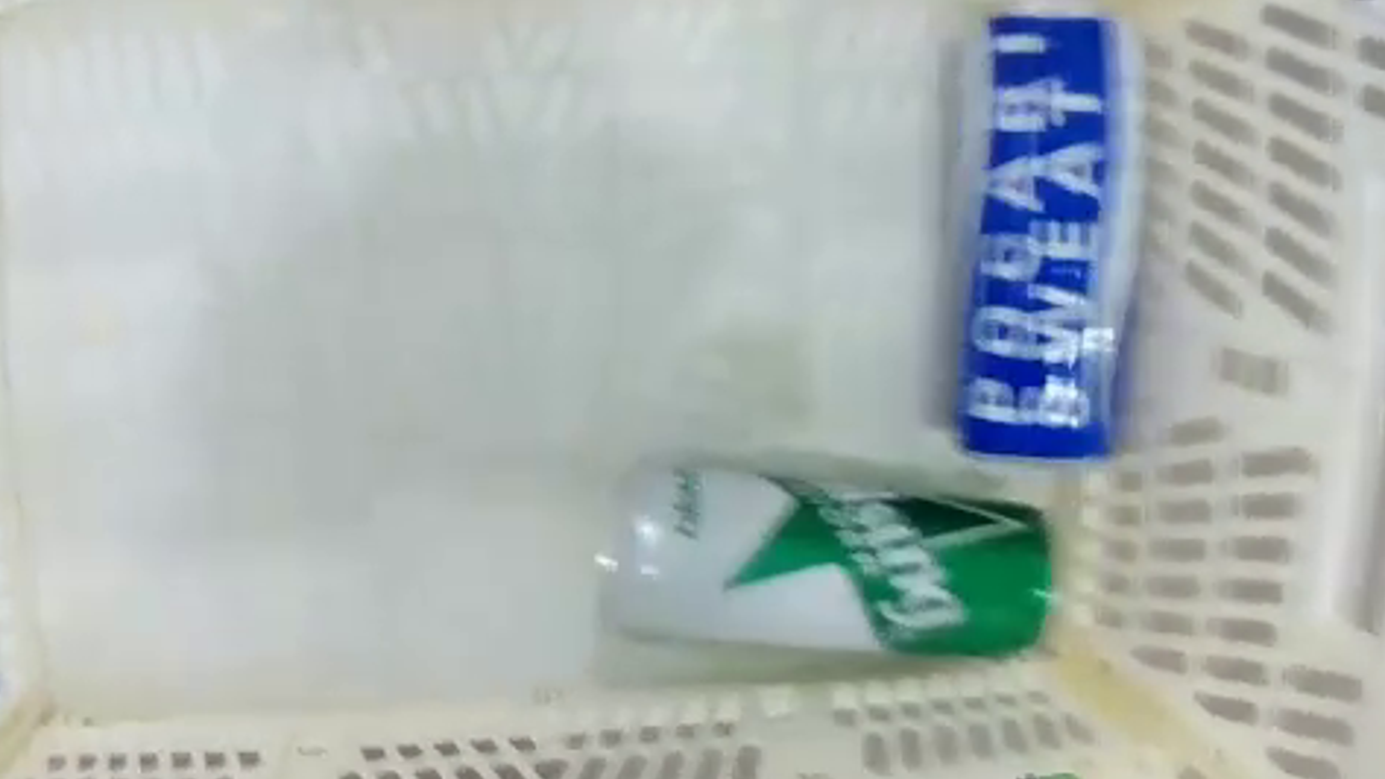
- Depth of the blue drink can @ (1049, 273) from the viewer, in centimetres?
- 27.9 centimetres
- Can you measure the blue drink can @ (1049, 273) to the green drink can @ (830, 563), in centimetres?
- 10.3 centimetres
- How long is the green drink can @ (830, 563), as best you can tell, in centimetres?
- 13.1 centimetres
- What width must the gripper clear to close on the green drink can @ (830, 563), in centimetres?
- 4.9 centimetres
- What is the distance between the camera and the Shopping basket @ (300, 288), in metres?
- 0.297 metres
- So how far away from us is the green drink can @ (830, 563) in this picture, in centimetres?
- 29.7 centimetres
